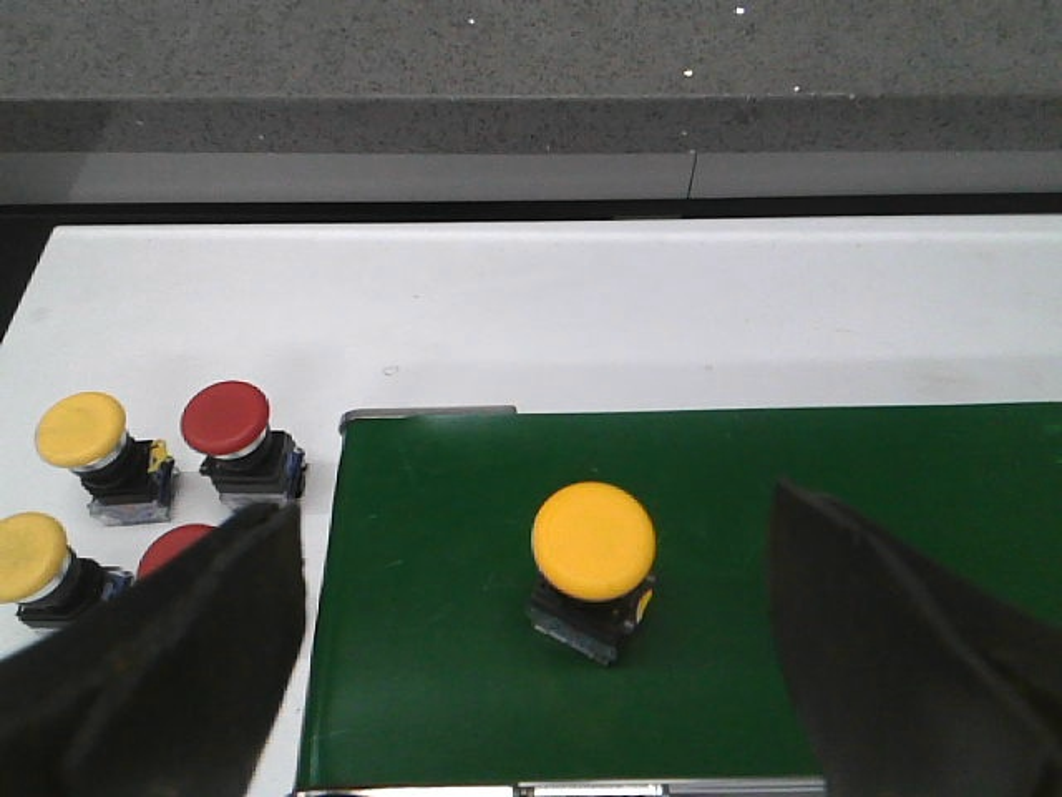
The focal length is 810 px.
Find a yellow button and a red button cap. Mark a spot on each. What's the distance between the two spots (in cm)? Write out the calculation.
Yellow button: pixel (591, 535), depth ≈ 27.5 cm
Red button cap: pixel (226, 415), depth ≈ 35.7 cm
Offset in the image plane ≈ 15.8 cm
Depth offset = 35.7 − 27.5 = 8.2 cm
Straight-line distance = √(offset in the image plane² + depth offset²) = √(15.8² + 8.2²) = 17.8 cm
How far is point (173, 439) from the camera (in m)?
0.436
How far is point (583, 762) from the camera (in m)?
0.281
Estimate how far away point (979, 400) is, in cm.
44.1
